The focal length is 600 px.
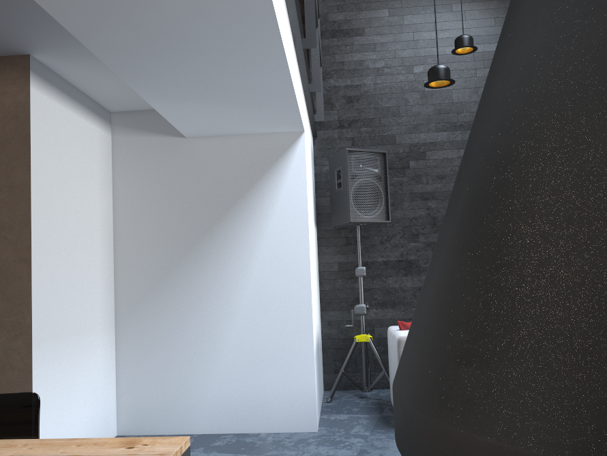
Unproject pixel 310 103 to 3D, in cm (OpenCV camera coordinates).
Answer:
(6, -103, 502)

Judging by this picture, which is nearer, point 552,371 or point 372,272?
point 552,371

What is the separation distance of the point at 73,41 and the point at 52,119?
59 centimetres

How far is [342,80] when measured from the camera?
6.28 metres

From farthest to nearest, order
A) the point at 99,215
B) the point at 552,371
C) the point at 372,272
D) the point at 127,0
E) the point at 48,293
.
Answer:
the point at 372,272, the point at 99,215, the point at 48,293, the point at 127,0, the point at 552,371

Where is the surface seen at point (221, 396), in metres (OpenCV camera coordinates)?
(-0.61, 1.26, 4.49)

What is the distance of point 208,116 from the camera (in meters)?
4.08

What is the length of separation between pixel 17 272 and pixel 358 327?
3.53 m

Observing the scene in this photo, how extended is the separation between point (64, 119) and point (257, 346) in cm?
209

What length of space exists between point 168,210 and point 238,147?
729 millimetres

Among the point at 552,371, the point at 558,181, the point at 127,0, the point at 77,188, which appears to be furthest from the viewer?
the point at 77,188

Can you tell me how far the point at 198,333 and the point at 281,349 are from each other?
0.64 metres

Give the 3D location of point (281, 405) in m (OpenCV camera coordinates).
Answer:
(-0.16, 1.31, 4.46)

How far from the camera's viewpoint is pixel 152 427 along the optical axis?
4.51 m

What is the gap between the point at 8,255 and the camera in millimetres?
3393

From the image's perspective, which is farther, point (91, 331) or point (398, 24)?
point (398, 24)

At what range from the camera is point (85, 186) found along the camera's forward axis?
4.17 metres

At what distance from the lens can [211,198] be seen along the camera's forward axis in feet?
15.2

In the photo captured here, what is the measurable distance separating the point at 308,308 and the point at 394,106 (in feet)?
8.76

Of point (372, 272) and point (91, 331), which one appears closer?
point (91, 331)

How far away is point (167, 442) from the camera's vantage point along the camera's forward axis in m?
1.53

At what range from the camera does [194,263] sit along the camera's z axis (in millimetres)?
4586

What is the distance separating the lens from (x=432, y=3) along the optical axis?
6.29 metres
